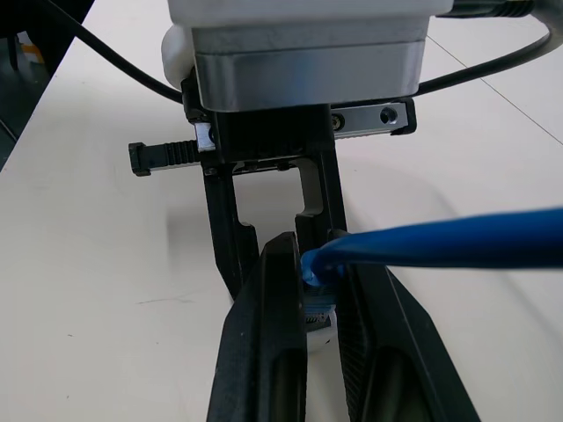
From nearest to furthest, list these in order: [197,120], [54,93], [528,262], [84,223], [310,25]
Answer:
[528,262]
[310,25]
[197,120]
[84,223]
[54,93]

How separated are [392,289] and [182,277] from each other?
0.396 ft

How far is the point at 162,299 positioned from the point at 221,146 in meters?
0.090

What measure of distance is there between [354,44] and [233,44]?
25mm

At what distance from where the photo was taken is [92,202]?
0.188m

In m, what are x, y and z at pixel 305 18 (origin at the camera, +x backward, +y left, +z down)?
(-0.064, -0.005, -0.036)

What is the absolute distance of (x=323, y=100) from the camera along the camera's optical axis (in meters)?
0.076

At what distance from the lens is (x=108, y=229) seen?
0.179 metres

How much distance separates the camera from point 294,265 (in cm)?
7.5

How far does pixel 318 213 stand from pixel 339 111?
0.119ft

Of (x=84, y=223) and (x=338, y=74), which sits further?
(x=84, y=223)

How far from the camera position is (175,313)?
156 millimetres

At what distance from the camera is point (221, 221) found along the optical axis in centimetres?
11.9

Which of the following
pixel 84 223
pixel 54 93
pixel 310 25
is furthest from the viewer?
pixel 54 93

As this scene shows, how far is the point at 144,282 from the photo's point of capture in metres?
0.163

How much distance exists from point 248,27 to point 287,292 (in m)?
0.051

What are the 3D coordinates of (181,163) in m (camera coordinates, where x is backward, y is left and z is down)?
(-0.133, 0.037, -0.018)

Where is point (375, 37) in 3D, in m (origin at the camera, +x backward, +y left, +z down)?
(-0.070, -0.020, -0.036)

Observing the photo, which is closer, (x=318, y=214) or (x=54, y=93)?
(x=318, y=214)

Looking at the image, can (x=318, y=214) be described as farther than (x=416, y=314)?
Yes

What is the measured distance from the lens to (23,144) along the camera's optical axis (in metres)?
0.213

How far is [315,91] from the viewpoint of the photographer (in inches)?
2.94

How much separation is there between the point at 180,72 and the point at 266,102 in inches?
2.32
